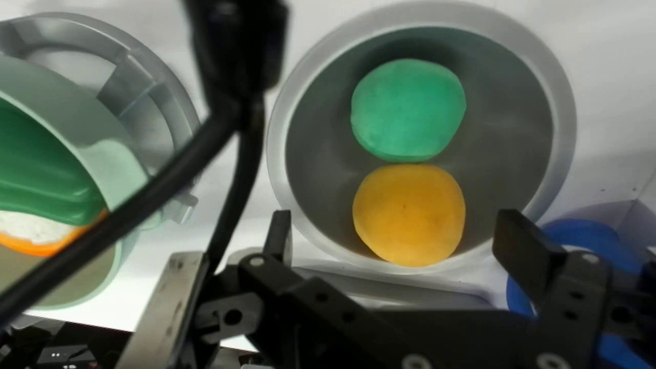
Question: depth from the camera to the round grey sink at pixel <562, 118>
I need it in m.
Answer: 0.186m

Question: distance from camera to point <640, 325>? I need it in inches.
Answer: 4.5in

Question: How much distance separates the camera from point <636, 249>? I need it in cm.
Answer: 18.9cm

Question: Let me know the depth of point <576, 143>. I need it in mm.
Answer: 192mm

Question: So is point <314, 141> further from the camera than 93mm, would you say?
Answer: yes

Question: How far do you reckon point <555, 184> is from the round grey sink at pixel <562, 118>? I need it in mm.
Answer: 38mm

